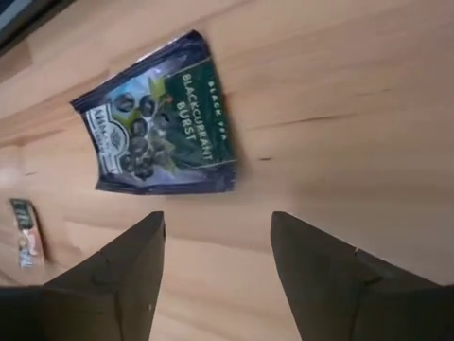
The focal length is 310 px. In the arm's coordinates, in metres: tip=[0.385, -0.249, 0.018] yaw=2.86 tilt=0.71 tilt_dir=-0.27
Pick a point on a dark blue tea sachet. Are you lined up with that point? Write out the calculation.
Dark blue tea sachet: at (162, 119)
Spot straight below the gripper: (256, 201)
Error right in the image: about -0.043 m
Error up in the image: about 0.030 m
Image right, in the arm's axes = (cos(yaw), sin(yaw)) = (cos(2.86), sin(2.86)) = (-0.961, 0.278)
Image up, in the arm's axes = (-sin(yaw), cos(yaw)) = (-0.278, -0.961)
Move = error right * image right + error up * image up = -0.043 * (-0.961, 0.278) + 0.030 * (-0.278, -0.961) = (0.033, -0.041) m
Target = tip + move = (0.385, -0.249) + (0.033, -0.041) = (0.418, -0.290) m
Length of the move = sqrt(0.033^2 + (-0.041)^2) = 0.053 m
Lined up (within 0.02 m)? 0.053 >= 0.02, so no
